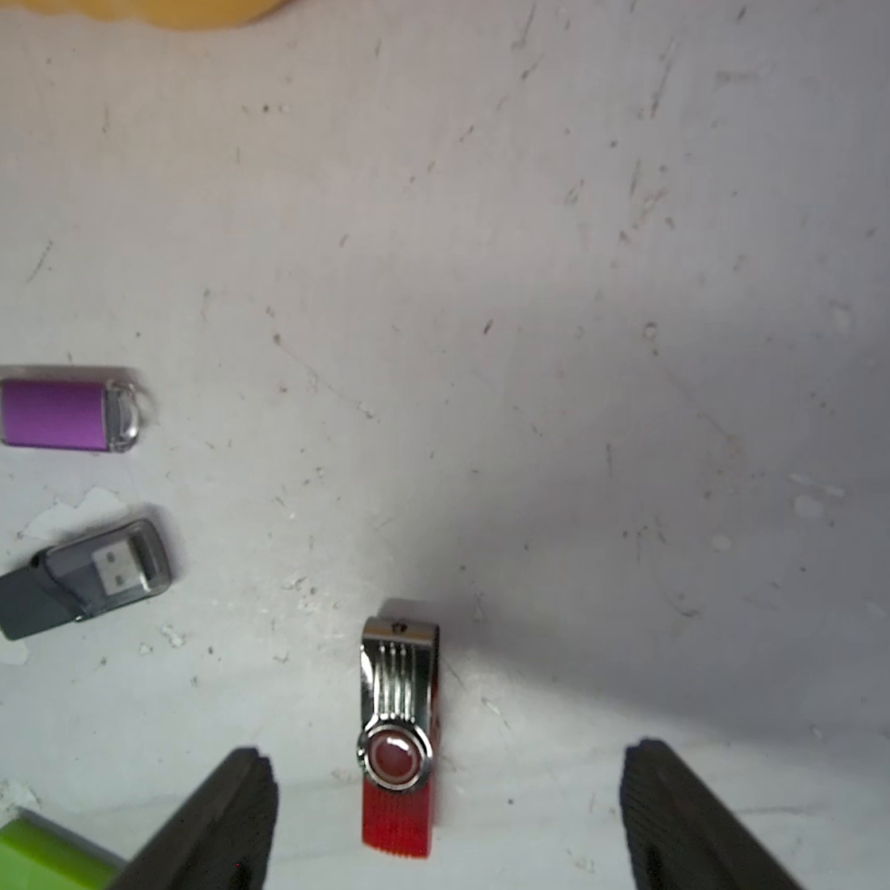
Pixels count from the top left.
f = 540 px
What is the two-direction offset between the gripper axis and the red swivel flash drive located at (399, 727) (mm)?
12 millimeters to the left, 22 millimeters down.
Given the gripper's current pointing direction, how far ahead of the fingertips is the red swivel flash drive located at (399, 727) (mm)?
~27 millimeters.
